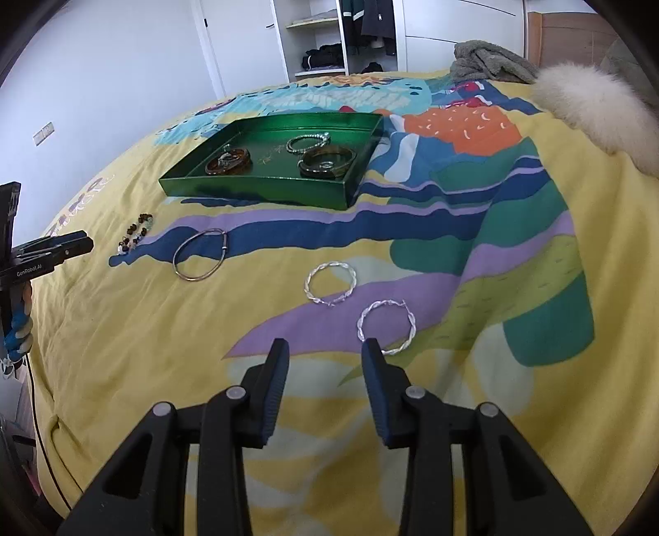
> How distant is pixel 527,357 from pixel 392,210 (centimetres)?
Roughly 16.6 cm.
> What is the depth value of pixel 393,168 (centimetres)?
Roughly 26.4 cm.
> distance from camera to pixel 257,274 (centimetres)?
Roughly 20.9 cm.
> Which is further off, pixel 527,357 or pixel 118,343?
Pixel 118,343.
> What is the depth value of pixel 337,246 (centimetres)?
Roughly 21.1 cm.
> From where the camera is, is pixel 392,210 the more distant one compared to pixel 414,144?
No.
